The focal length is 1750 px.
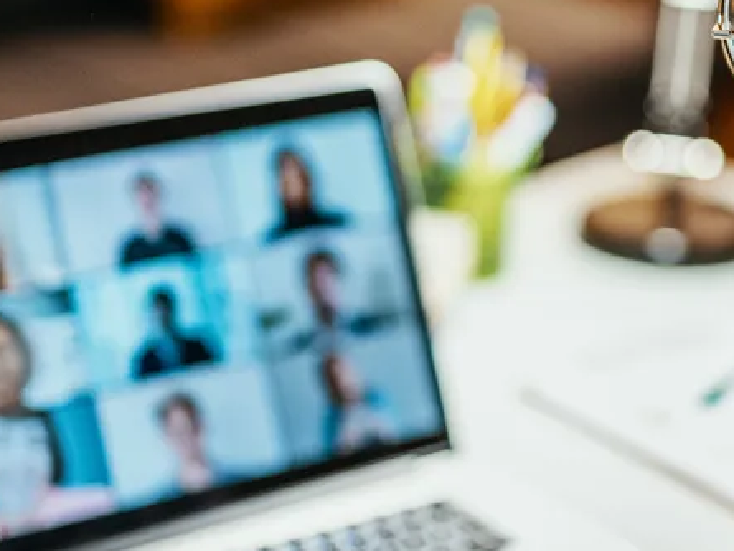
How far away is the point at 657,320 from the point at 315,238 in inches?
15.7

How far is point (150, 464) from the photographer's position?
41.4 inches

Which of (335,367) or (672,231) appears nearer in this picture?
(335,367)

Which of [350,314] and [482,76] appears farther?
[482,76]

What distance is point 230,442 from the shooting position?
1073 millimetres

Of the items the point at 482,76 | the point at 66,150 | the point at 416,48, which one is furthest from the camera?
the point at 416,48

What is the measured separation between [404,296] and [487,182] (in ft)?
1.13

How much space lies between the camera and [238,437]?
1.08 m

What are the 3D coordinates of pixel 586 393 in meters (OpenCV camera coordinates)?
(0.16, 0.09, 1.28)

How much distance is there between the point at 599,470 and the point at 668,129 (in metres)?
0.56

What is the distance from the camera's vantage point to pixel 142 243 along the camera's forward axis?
1087mm

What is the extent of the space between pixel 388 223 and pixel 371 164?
0.04m

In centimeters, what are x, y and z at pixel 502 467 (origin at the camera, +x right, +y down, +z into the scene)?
(9, 13, 118)

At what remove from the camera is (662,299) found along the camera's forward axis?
1458 mm

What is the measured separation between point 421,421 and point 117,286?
213 mm

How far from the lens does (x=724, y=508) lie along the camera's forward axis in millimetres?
1123

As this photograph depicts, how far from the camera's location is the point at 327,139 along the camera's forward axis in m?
1.14

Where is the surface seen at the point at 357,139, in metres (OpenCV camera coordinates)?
(-0.01, -0.09, 1.16)

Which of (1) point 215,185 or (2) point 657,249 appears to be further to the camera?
(2) point 657,249

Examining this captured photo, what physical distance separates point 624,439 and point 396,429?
7.1 inches

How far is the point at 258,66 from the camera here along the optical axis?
2.44m

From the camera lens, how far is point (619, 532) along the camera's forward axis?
110cm

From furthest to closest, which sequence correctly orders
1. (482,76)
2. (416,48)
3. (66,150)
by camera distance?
(416,48), (482,76), (66,150)
